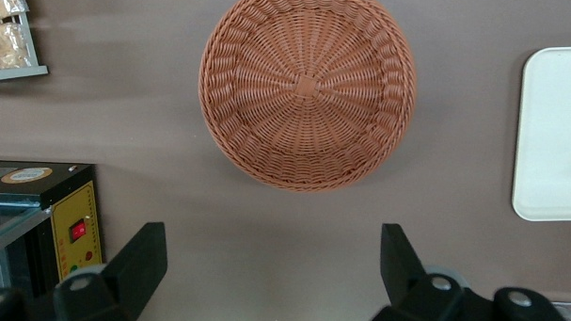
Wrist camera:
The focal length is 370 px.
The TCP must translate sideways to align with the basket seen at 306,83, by 1.8 centimetres right.
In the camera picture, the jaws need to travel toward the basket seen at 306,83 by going up.
